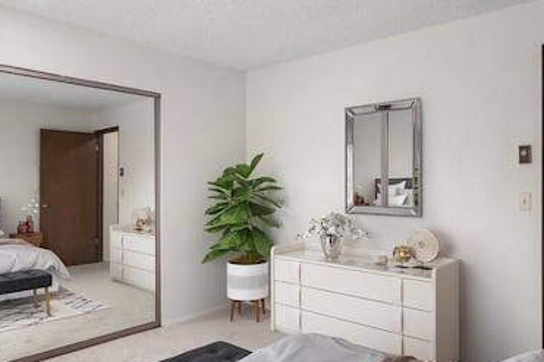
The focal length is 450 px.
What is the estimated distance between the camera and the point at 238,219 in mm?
4250

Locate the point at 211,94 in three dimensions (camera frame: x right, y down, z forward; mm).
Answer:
(-595, -875, 4642)

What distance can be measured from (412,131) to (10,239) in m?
3.13

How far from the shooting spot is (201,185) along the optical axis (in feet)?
14.9

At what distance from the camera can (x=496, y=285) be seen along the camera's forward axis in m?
3.05

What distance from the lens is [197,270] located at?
454 cm

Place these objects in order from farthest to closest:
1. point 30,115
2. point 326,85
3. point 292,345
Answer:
point 326,85 → point 30,115 → point 292,345

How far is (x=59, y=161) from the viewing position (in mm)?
3638

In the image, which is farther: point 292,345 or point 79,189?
point 79,189

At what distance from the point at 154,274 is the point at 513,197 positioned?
10.2 ft

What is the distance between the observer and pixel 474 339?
3.16 meters

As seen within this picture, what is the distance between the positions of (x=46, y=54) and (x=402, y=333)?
10.8 ft

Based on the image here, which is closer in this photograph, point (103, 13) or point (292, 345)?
point (292, 345)

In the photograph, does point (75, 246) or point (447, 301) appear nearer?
point (447, 301)

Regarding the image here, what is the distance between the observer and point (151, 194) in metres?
4.21

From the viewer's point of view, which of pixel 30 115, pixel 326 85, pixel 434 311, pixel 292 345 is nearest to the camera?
pixel 292 345

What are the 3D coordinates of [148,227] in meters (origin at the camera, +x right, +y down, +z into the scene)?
(-1.10, 0.43, 4.18)

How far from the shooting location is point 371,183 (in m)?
3.81

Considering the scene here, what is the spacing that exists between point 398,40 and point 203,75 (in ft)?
6.43

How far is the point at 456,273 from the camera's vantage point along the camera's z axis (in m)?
3.16

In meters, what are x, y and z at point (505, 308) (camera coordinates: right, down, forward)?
(1.65, 0.90, 3.01)

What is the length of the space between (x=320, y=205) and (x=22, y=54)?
2648 millimetres

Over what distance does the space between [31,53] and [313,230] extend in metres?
2.63
